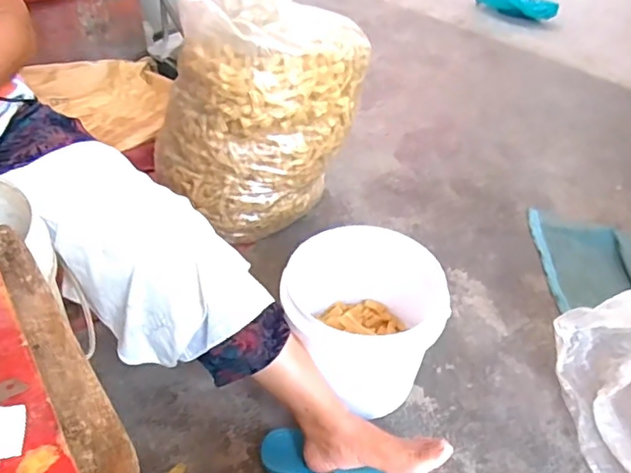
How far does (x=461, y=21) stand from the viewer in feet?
7.695

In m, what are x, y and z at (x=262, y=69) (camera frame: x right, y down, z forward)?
(-0.092, -0.294, 0.986)

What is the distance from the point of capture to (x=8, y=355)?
44.6 centimetres

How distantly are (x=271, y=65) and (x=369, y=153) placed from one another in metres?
0.523

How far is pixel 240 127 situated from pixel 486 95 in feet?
3.239

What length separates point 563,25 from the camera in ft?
7.322

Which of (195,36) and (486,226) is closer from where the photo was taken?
(195,36)

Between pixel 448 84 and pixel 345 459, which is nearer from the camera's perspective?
pixel 345 459

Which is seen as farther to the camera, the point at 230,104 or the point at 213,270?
the point at 230,104

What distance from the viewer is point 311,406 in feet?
2.589

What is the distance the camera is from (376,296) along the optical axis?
3.234 ft

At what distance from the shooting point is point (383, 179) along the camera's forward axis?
1408 millimetres

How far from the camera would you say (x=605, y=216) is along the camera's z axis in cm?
134.3

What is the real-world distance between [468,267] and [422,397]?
363 millimetres

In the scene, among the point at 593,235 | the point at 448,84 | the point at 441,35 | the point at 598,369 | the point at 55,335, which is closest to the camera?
the point at 55,335

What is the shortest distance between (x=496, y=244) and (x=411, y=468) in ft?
2.081

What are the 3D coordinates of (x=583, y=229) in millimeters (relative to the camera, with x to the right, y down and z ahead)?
(606, -15, 1244)

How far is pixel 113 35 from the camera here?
1.706 metres

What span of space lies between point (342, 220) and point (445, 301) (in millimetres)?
464

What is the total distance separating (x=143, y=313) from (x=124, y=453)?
0.421m

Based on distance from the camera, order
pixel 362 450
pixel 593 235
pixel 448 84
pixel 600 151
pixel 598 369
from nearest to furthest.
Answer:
1. pixel 362 450
2. pixel 598 369
3. pixel 593 235
4. pixel 600 151
5. pixel 448 84

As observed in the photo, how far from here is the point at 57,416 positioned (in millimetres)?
413

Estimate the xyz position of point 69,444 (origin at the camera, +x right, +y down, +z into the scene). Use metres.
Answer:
(-0.176, 0.150, 0.402)
